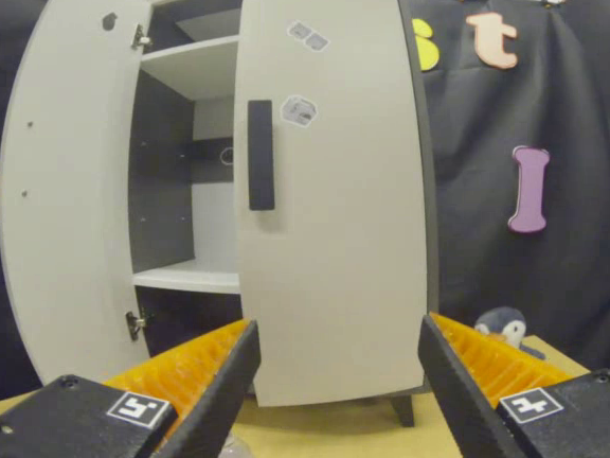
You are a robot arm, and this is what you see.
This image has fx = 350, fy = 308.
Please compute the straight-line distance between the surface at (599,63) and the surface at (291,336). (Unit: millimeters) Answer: Approx. 1274 millimeters.
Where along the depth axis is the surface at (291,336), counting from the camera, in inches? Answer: Approx. 18.2 inches.
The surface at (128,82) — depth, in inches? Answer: Approx. 19.7 inches.
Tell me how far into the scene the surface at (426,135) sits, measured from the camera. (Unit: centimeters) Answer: Approx. 44.8 centimeters.
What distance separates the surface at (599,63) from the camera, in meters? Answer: Approx. 0.665 meters.
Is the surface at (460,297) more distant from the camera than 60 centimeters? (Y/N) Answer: Y.
